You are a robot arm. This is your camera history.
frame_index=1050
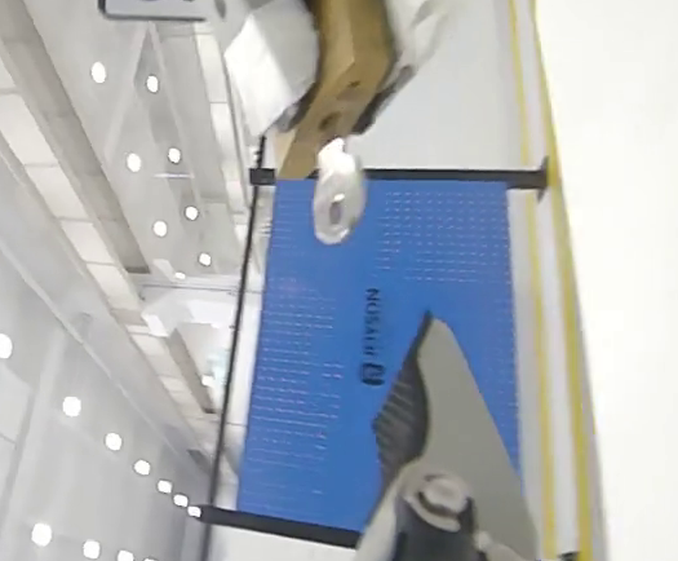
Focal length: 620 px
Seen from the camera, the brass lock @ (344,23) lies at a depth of 12.2 cm.
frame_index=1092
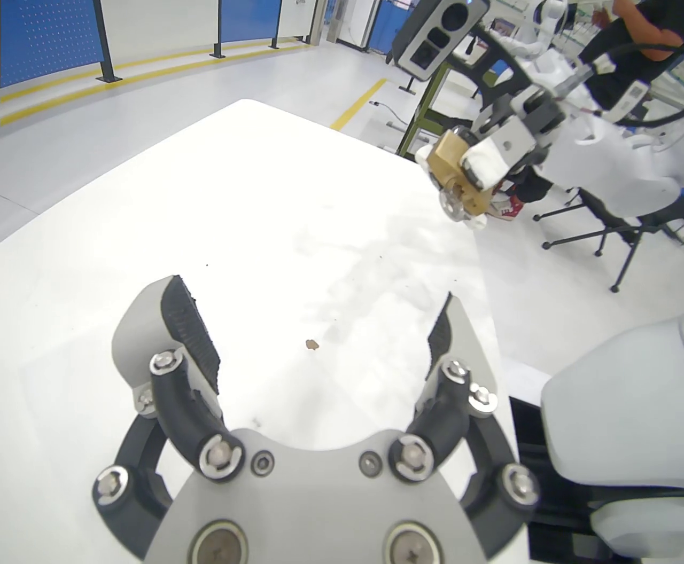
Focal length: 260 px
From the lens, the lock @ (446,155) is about 13.7 cm away.
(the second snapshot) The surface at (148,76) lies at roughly 196.9 cm from the camera.
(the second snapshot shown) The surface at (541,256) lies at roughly 189.4 cm from the camera.
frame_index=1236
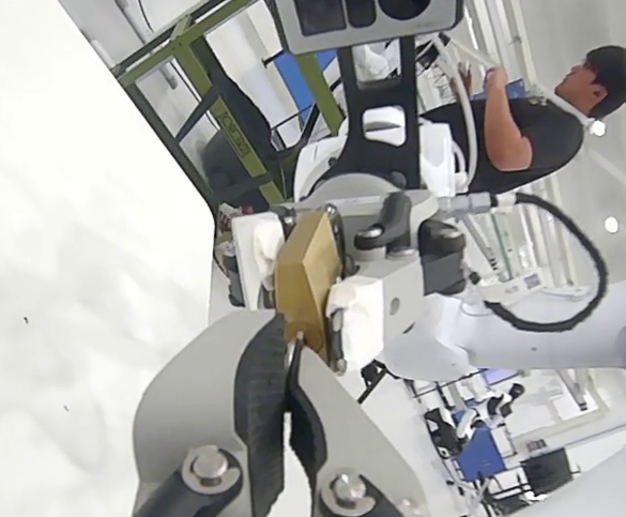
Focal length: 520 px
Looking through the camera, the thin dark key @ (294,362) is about 12.0 cm away.
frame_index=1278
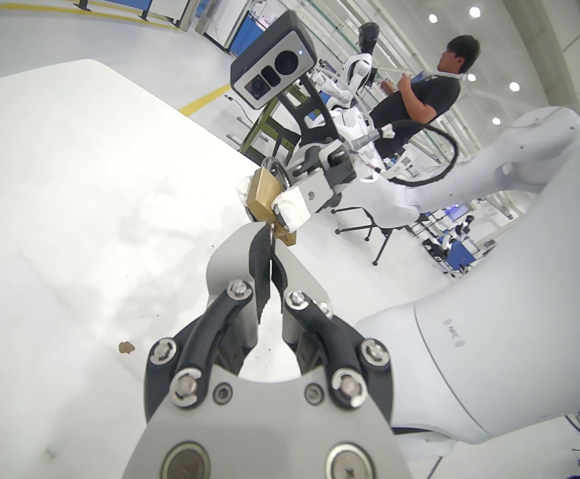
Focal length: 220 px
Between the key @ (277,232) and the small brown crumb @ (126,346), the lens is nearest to the key.
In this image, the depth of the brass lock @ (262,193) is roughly 12.7 cm.
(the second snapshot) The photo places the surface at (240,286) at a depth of 28.8 cm.
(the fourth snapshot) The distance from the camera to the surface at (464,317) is 28.1 cm.
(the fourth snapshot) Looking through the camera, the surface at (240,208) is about 46.9 cm away.
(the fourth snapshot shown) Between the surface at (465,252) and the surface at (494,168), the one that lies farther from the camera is the surface at (465,252).
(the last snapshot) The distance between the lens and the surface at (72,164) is 28.1 cm.
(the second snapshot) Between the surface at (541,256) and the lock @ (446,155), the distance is 239.0 cm.
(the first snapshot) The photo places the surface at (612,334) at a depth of 50.0 cm.
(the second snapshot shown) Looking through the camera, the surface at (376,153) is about 60.8 cm away.
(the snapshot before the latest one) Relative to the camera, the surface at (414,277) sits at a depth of 16.2 cm.
